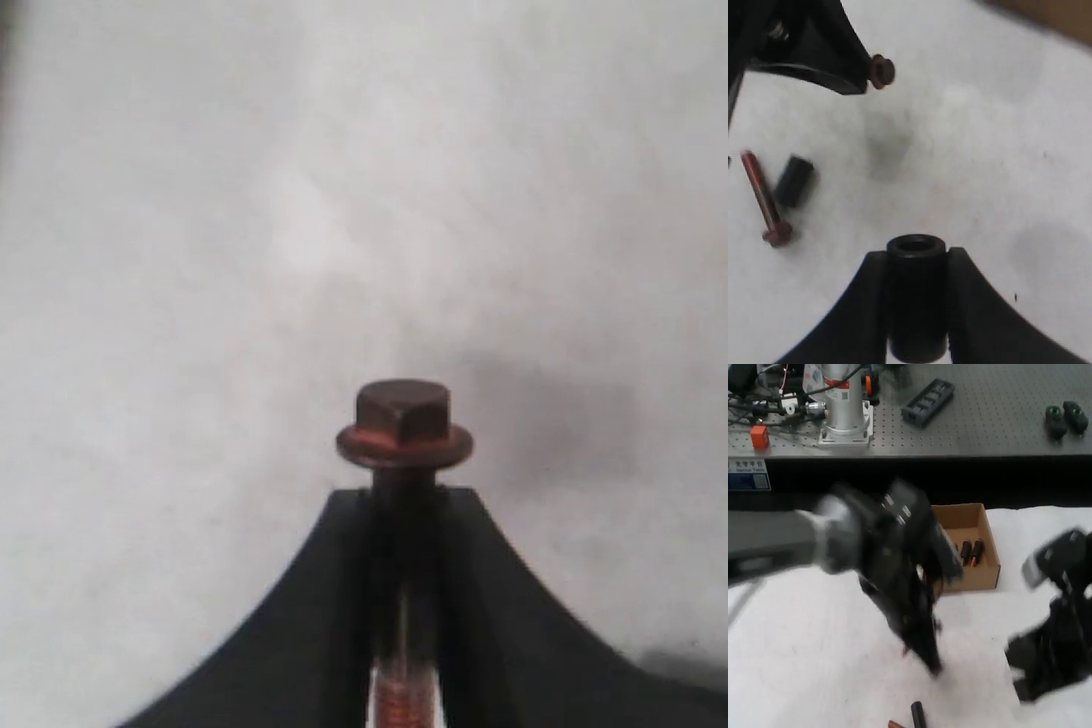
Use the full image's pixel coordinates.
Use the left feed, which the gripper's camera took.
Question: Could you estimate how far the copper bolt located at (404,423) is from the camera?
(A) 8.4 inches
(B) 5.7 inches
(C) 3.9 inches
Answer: C

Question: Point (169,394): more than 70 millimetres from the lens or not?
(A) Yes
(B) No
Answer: A

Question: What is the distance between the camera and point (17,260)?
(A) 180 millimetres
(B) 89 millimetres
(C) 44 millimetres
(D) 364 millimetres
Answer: A

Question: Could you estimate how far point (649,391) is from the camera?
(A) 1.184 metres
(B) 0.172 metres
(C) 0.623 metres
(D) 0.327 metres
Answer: B

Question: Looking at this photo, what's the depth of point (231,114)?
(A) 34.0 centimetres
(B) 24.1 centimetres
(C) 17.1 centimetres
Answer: C

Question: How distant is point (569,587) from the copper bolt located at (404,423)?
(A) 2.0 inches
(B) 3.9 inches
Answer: B

